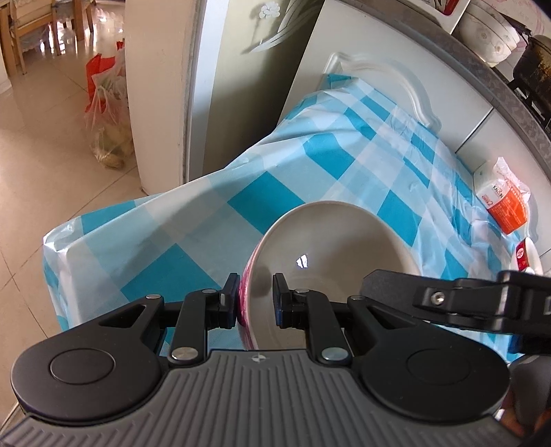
Estimate the camera's range to the surface at (220, 196). Roughly is fine.
21 centimeters

Estimate the camera's range to the surface at (90, 315). Roughly is fine.
13 centimeters

Estimate the camera's range to the surface at (120, 59). Roughly is fine.
79 centimeters

Estimate the camera's range to the surface at (312, 305). Roughly is fine.
9 centimeters

Estimate the camera's range to the surface at (178, 255). Roughly is fine.
17 centimeters

Estimate the camera's range to the surface at (175, 50). Roughly is fine.
34 centimeters

